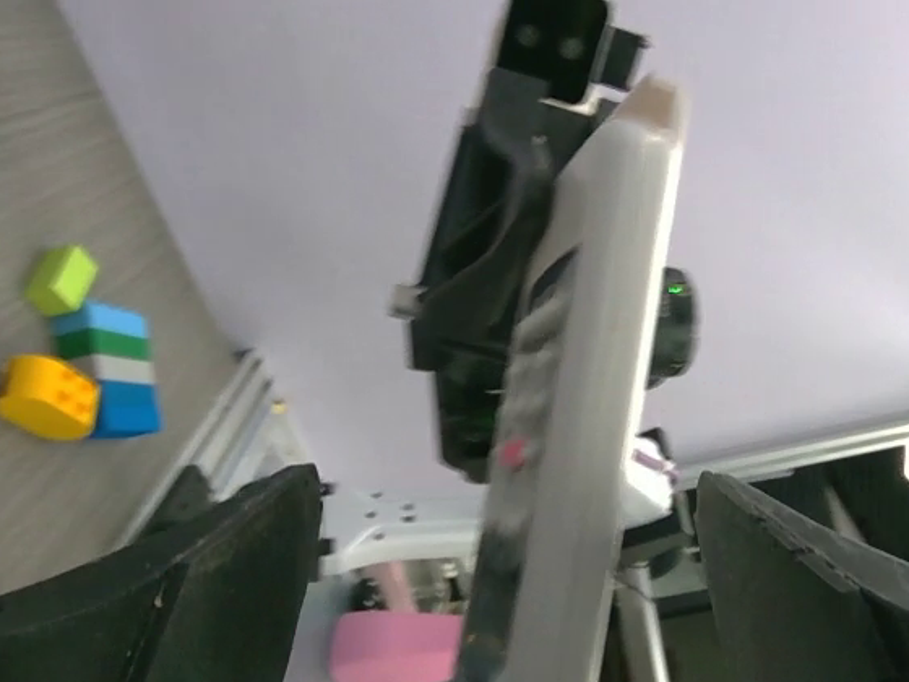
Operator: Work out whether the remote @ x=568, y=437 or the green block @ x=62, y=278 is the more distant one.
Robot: the green block
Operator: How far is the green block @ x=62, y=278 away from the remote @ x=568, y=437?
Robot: 51.5 cm
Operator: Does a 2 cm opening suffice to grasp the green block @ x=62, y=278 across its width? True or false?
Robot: false
